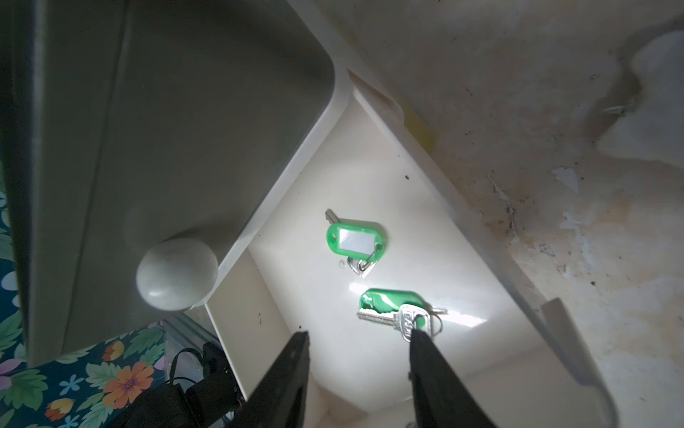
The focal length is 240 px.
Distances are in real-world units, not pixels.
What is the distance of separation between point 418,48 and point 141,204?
23.3cm

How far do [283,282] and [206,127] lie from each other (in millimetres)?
164

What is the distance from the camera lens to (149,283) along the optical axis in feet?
0.30

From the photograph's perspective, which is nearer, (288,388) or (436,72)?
(288,388)

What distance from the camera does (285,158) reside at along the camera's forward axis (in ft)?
0.33

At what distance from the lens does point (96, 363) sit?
51.2cm

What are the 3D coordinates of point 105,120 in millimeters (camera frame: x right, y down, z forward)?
(-58, -19, 56)

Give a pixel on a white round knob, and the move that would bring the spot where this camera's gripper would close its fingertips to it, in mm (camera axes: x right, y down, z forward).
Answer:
(175,274), offset (-70, -27, -2)

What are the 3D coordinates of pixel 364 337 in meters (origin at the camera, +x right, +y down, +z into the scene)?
(0.009, 0.088, 0.175)

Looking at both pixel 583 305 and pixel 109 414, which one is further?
pixel 109 414

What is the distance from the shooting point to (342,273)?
0.18 meters

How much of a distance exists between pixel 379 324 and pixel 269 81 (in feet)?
0.50

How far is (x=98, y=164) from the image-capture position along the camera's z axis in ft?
0.20

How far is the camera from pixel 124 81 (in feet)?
0.17

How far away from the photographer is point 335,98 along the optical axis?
0.09 metres

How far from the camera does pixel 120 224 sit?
0.261 feet

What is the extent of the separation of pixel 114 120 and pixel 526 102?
228 mm

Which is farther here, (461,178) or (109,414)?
(109,414)
